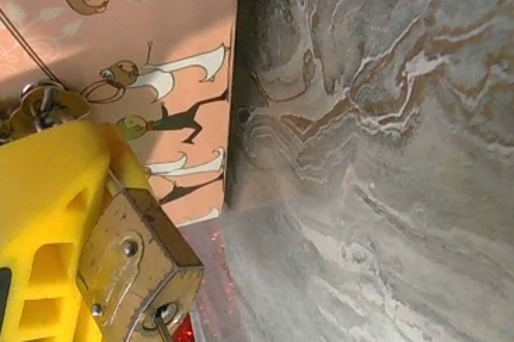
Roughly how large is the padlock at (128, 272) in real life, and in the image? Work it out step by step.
True span ≈ 2.9 cm
Edges: (94, 226), (171, 329)
Apparent span = √((171 − 94)² + (329 − 226)²) = 129 px
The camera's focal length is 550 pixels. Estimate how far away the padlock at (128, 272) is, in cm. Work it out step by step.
Distance from the camera = focal length × true span / apparent span = 550 × 2.9 / 129 = 12.4 cm
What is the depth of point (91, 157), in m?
0.12
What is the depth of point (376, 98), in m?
0.11
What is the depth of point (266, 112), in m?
0.17
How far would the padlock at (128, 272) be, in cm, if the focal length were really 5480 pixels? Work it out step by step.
Distance from the camera = focal length × true span / apparent span = 5480 × 2.9 / 129 = 123.2 cm
